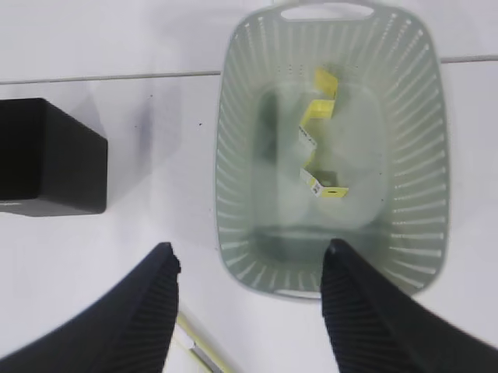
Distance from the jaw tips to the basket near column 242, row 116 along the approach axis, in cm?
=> 22.5
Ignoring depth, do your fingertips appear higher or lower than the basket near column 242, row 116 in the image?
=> lower
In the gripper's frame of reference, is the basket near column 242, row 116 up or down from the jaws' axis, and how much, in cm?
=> down by 2.1
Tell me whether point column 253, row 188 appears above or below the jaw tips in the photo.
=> above
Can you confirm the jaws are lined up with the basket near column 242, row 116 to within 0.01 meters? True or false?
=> false
